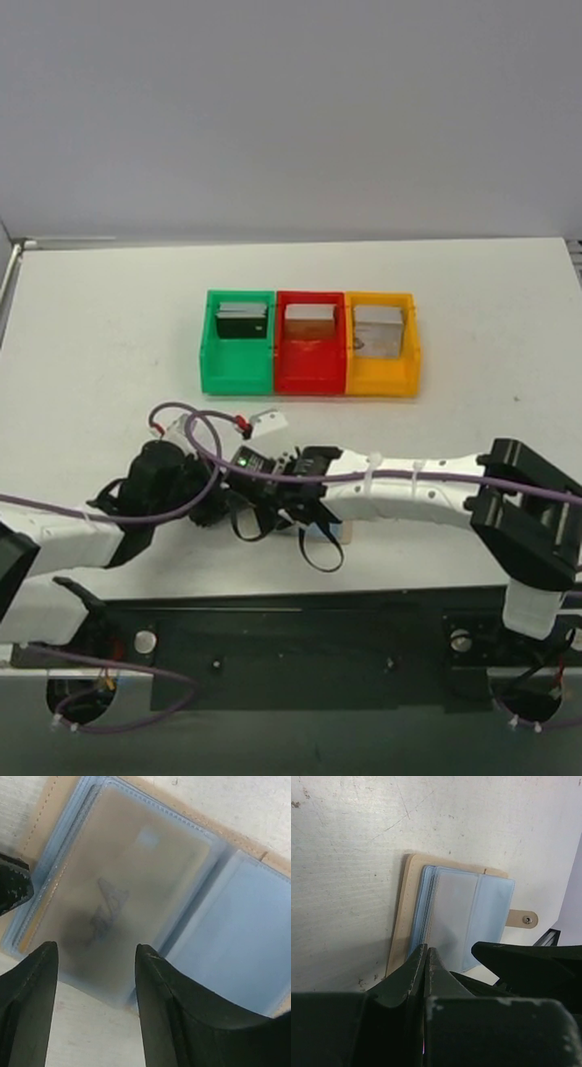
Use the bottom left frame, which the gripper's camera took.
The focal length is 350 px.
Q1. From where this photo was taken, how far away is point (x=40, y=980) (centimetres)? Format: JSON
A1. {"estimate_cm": 10.4}

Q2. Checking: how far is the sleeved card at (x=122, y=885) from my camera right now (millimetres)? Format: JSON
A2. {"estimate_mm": 161}

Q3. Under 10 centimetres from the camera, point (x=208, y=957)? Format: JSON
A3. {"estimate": false}

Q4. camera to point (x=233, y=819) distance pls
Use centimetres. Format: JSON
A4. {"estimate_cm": 16.2}

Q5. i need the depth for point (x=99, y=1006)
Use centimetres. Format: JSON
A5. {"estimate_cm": 18.8}

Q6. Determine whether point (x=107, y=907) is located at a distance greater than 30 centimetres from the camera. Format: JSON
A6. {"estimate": false}

